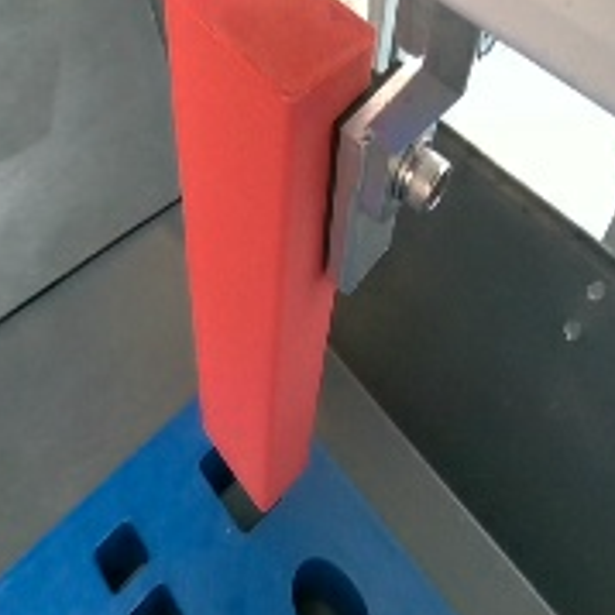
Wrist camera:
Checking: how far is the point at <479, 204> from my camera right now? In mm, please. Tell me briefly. The point at <479, 204> is at a depth of 300 millimeters.
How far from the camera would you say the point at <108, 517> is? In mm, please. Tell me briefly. Relative to the camera, the point at <108, 517> sits at a depth of 280 millimeters.
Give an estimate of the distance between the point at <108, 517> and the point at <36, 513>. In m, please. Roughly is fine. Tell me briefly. Going straight from the point at <108, 517> to the point at <36, 513> covers 0.08 meters.
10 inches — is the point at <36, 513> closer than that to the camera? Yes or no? No
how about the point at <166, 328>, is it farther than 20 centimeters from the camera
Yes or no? Yes
